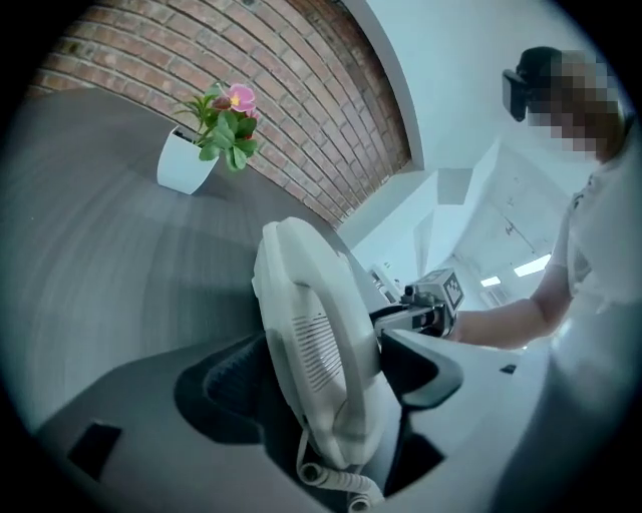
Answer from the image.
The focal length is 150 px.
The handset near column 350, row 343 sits 2.6 inches from the camera.
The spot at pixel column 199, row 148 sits 4.6 inches from the camera.
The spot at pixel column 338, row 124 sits 20.0 inches from the camera.
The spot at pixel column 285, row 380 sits 2.9 inches from the camera.
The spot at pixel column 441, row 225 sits 60.7 inches from the camera.
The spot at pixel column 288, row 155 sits 20.9 inches from the camera.
